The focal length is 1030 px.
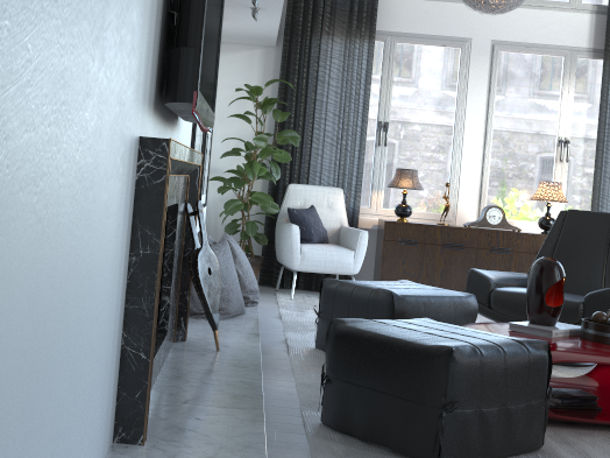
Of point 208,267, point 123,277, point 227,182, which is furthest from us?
point 227,182

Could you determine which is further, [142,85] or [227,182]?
[227,182]

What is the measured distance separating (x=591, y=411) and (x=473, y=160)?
162 inches

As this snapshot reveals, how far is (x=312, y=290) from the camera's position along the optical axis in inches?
318

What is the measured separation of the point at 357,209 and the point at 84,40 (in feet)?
21.4

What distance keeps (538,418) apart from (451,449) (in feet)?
1.43

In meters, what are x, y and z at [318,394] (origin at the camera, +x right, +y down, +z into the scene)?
(0.05, 0.66, 4.18)

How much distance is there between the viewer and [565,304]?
544 centimetres

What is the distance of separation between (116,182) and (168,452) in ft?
2.41

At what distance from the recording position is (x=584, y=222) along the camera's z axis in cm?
609

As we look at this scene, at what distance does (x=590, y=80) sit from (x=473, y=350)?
547 cm

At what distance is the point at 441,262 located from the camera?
7779 mm

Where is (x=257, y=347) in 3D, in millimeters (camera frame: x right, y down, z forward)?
(-194, 482, 4234)

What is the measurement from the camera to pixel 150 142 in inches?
100

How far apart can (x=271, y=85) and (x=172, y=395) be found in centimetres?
522

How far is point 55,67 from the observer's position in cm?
141

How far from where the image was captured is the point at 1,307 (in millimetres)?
1226

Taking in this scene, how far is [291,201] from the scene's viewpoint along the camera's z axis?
25.8 ft

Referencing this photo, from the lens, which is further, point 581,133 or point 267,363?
point 581,133

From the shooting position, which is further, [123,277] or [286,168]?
[286,168]

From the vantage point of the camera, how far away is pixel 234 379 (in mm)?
3533

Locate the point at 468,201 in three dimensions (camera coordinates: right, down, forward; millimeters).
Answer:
(1282, -225, 8265)

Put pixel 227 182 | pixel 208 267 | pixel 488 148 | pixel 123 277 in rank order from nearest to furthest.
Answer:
pixel 123 277
pixel 208 267
pixel 227 182
pixel 488 148
